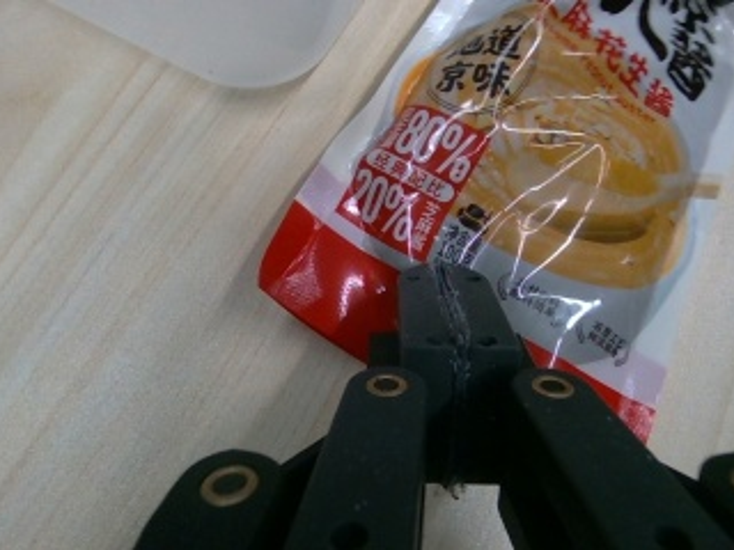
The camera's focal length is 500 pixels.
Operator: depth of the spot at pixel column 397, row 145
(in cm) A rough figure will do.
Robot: 11
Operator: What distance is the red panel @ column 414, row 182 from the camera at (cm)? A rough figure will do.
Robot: 11
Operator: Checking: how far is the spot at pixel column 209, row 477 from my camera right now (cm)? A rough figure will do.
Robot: 6
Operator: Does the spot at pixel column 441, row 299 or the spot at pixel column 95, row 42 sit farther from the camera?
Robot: spot at pixel column 95, row 42
